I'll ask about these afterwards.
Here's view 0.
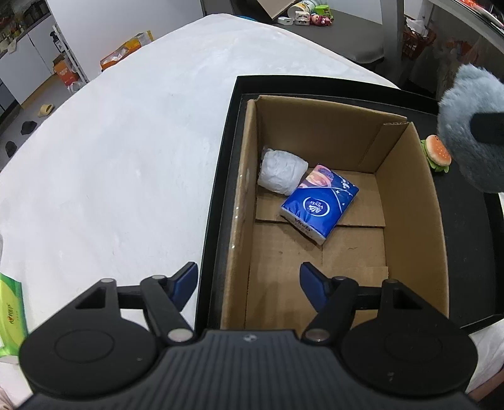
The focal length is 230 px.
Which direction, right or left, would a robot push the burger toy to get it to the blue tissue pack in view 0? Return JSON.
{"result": "left"}
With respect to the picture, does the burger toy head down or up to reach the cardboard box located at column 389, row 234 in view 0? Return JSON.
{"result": "down"}
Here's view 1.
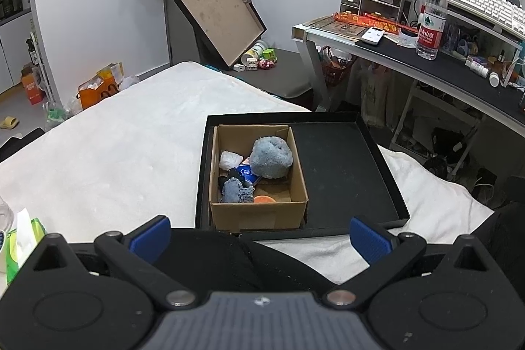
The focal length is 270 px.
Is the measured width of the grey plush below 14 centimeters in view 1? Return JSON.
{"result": true}
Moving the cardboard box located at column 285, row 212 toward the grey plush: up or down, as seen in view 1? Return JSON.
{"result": "up"}
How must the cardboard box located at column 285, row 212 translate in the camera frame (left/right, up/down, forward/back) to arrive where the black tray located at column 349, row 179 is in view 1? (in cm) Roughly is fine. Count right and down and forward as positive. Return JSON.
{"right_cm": 16, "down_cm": -3, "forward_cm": 16}
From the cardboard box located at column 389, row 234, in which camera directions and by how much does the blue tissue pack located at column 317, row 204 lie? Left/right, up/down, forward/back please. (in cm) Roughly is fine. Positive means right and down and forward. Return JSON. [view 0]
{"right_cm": -8, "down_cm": -3, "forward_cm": 0}
